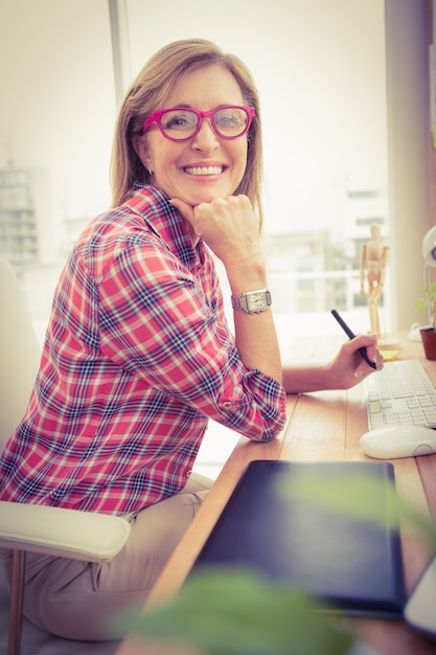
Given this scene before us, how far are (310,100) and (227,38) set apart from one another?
19.4 inches

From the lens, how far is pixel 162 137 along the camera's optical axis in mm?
1215

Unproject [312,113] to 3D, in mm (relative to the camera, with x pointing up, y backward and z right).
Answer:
(1054, -3023, 464)

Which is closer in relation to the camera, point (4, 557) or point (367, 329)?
point (4, 557)

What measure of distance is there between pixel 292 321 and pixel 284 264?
0.53 m

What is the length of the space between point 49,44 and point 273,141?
1224mm

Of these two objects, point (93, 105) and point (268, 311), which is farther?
point (93, 105)

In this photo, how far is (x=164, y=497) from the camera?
1.08 metres

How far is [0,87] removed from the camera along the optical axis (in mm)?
3215

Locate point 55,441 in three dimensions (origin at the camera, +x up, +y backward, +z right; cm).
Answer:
(-20, -106, -28)

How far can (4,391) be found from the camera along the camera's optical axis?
1.19 meters

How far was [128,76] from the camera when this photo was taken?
9.40ft

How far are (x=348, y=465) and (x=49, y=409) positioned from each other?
1.67 ft

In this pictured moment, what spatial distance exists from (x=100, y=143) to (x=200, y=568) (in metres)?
2.84

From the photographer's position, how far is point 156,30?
287 cm

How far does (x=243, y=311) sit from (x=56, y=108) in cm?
249

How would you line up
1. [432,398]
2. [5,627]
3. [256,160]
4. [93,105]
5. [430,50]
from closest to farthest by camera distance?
[5,627]
[432,398]
[256,160]
[430,50]
[93,105]

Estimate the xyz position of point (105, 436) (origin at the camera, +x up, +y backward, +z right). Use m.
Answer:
(-0.18, -1.02, -0.19)

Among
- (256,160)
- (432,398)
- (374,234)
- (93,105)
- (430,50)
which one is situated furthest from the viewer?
(93,105)

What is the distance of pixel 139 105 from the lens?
48.6 inches

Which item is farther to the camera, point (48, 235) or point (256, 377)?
point (48, 235)

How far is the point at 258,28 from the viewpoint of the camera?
2.86 m

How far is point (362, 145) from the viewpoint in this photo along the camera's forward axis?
2.96 meters
